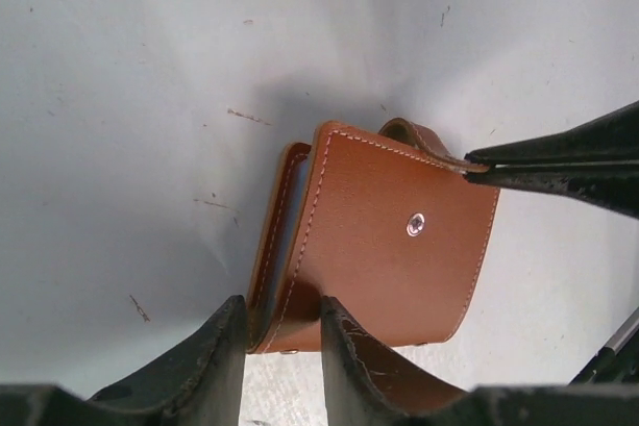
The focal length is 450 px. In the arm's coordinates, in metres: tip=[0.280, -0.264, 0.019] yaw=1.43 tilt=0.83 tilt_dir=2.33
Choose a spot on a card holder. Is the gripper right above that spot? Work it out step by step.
Card holder: at (377, 226)
Going straight down, the gripper lands at: (282, 304)
Offset right in the image ≈ 0.033 m
Offset up in the image ≈ 0.024 m
Image right, in the arm's axes = (cos(yaw), sin(yaw)) = (cos(1.43), sin(1.43)) = (0.140, 0.990)
Image up, in the arm's axes = (-sin(yaw), cos(yaw)) = (-0.990, 0.140)
Move = offset right * image right + offset up * image up = 0.033 * (0.140, 0.990) + 0.024 * (-0.990, 0.140) = (-0.019, 0.036) m
New position = tip + move = (0.280, -0.264) + (-0.019, 0.036) = (0.261, -0.228) m
Length of the move = sqrt((-0.019)^2 + 0.036^2) = 0.041 m
Lined up (within 0.02 m)? 0.041 >= 0.02, so no
